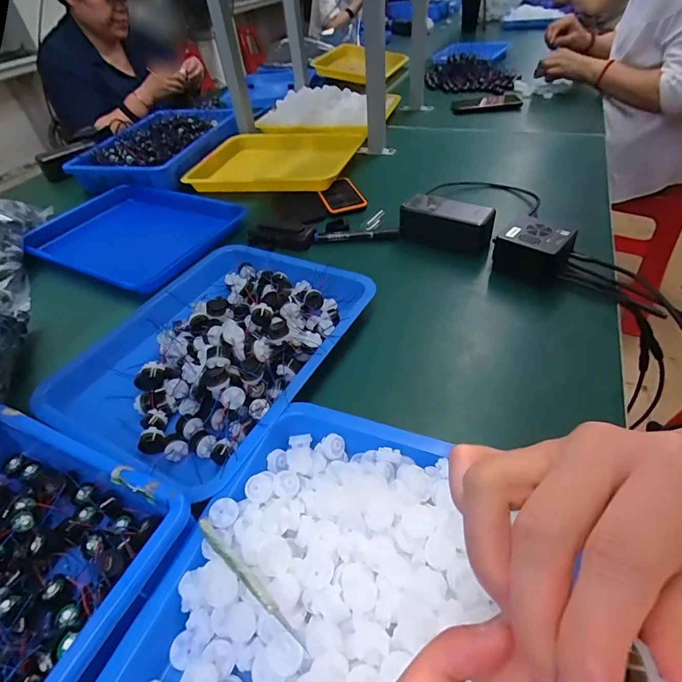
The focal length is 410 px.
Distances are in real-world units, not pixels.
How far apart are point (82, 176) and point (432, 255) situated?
2.295 ft

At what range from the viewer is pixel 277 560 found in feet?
0.87

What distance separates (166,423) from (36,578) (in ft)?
0.48

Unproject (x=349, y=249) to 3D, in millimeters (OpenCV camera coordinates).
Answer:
(13, -136, 606)

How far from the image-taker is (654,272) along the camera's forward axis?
4.438ft

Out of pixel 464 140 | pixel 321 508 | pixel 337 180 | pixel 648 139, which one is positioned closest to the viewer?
pixel 321 508

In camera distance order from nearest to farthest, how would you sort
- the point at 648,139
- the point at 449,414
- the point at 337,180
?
1. the point at 449,414
2. the point at 337,180
3. the point at 648,139

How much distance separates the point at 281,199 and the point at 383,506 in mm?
594

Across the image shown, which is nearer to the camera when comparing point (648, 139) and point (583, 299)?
point (583, 299)

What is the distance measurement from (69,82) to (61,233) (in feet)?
2.29

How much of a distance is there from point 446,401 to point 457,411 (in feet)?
0.06

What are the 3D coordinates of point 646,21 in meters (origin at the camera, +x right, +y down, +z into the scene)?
(0.839, -0.878, 1.117)

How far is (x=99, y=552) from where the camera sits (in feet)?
1.00

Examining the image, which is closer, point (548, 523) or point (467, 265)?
point (548, 523)

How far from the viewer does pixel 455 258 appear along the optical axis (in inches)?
22.20

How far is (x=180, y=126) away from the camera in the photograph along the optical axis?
0.88 m

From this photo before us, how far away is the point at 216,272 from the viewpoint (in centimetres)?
56.8

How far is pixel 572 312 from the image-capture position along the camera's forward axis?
1.571 ft

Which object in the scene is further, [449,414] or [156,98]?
[156,98]

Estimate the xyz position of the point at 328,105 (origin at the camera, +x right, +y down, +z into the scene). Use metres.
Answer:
(-0.030, -0.553, 0.956)

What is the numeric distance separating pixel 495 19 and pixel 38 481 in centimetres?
270.6

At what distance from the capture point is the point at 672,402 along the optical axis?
1.28 meters

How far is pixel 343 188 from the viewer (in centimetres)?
72.6
